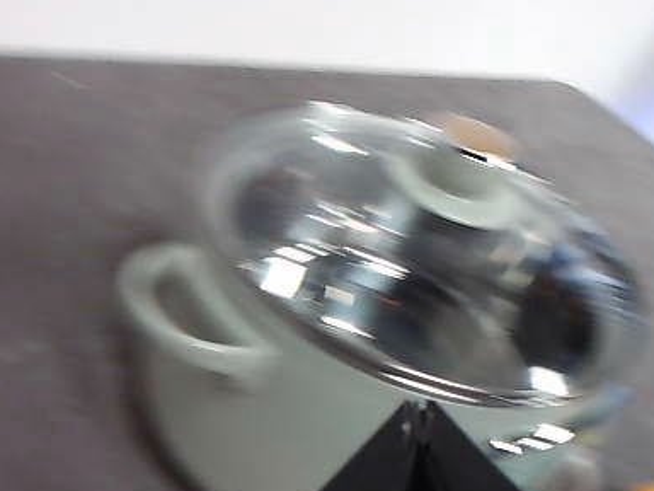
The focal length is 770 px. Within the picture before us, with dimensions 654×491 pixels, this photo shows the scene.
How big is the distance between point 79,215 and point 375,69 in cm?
48.5

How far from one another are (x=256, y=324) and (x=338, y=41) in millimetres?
629

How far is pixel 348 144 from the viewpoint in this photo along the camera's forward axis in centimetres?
45.3

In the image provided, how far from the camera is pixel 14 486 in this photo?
0.373 meters

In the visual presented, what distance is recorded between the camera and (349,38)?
2.915ft

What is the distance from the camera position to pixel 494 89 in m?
1.019

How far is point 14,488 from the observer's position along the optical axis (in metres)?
0.372

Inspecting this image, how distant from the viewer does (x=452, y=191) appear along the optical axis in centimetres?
35.0

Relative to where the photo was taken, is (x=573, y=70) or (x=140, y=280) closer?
(x=140, y=280)

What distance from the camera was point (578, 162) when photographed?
904 mm

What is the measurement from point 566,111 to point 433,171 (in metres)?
0.750

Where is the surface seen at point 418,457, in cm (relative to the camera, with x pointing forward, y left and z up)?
(10.7, -1.3, -3.0)

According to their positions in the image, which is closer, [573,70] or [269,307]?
[269,307]

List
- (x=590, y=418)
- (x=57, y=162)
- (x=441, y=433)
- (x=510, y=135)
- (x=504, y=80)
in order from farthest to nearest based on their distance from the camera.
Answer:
(x=504, y=80) → (x=510, y=135) → (x=57, y=162) → (x=590, y=418) → (x=441, y=433)

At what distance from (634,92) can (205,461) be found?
107.9cm

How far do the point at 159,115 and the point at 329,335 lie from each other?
17.64 inches

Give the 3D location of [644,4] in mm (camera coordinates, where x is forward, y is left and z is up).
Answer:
(1092, -459, 350)

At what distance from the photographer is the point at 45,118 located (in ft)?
2.106

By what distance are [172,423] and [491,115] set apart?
680 mm

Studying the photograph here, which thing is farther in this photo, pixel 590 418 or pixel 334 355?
pixel 590 418

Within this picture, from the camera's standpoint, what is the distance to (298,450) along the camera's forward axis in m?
0.323

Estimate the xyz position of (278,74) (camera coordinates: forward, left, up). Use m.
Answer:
(0.846, 0.051, 0.183)

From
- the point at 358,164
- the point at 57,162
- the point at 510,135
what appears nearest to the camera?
the point at 358,164
